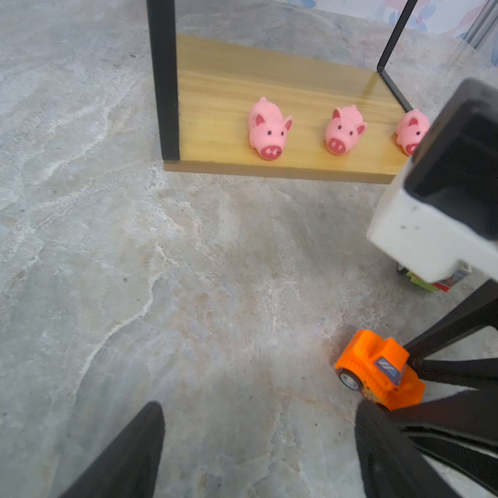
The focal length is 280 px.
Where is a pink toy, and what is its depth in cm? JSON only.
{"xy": [270, 128], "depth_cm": 21.8}
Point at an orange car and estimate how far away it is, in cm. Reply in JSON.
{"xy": [372, 369], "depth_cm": 14.8}
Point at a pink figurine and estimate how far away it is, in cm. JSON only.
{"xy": [414, 125], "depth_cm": 27.6}
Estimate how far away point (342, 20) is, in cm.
50.2
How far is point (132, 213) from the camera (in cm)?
19.1
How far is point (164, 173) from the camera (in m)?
0.217
